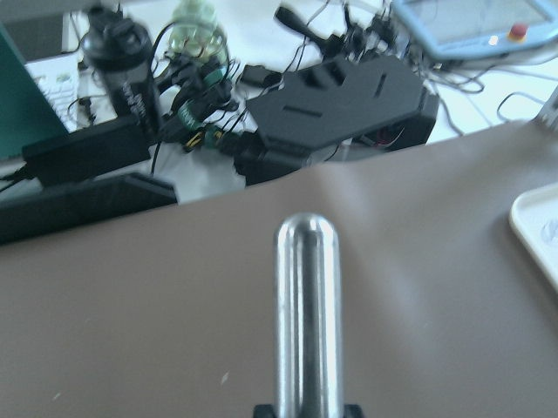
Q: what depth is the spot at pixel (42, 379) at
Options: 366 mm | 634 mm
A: 366 mm
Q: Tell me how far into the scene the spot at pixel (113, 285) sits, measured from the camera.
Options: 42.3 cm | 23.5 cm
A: 42.3 cm
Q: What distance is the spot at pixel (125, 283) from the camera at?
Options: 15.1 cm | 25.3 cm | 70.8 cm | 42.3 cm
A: 42.3 cm
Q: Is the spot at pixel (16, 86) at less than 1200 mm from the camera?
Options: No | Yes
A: Yes
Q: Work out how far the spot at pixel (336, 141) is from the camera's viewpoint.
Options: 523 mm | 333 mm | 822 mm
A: 523 mm
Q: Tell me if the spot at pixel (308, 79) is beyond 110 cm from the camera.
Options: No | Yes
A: No
